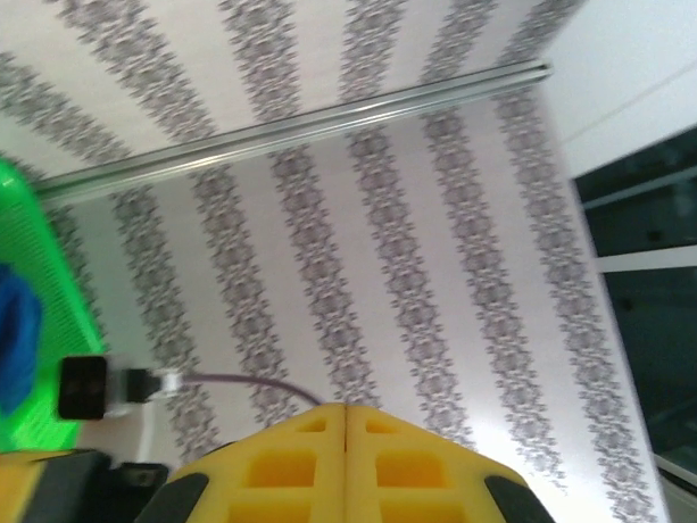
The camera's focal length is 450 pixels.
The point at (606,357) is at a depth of 77.0 cm.
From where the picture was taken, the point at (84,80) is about 47.8 cm away.
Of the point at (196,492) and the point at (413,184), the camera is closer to the point at (196,492).
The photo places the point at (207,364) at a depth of 72.8 cm.
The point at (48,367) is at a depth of 66.2 cm.
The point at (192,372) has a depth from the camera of 72.6 cm.
